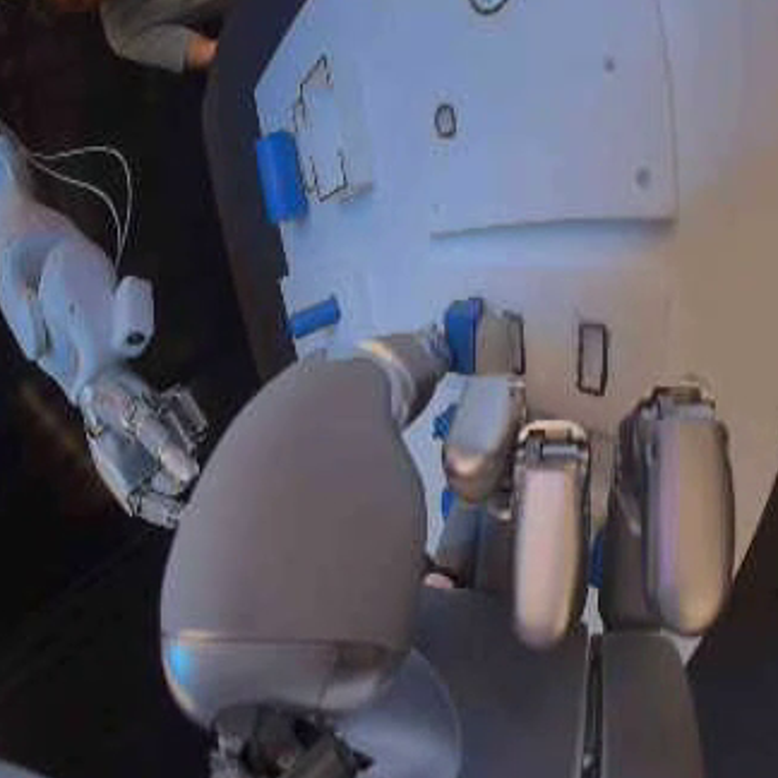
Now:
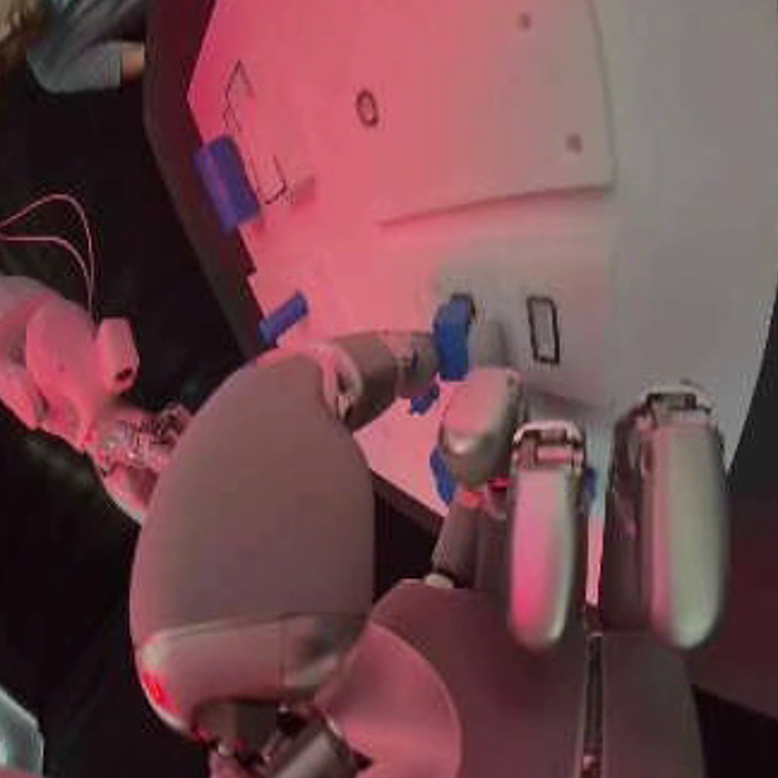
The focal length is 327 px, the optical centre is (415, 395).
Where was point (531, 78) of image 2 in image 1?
[609, 114]
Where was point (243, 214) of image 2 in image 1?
[291, 210]
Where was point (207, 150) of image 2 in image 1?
[266, 141]
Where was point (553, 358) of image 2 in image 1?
[598, 388]
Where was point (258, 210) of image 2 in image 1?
[306, 208]
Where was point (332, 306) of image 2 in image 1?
[365, 314]
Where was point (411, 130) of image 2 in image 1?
[488, 146]
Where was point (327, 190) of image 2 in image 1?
[386, 197]
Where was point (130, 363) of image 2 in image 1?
[145, 329]
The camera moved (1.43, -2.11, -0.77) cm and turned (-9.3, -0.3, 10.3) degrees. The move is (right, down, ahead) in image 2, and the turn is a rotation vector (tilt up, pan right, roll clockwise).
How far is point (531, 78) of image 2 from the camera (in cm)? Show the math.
Match in image 1: (609, 114)
Lens distortion: too large to triangulate
Estimated depth: about 7.2 cm
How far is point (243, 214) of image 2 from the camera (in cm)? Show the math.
Match in image 1: (291, 210)
Lens distortion: too large to triangulate
Estimated depth: about 21.3 cm
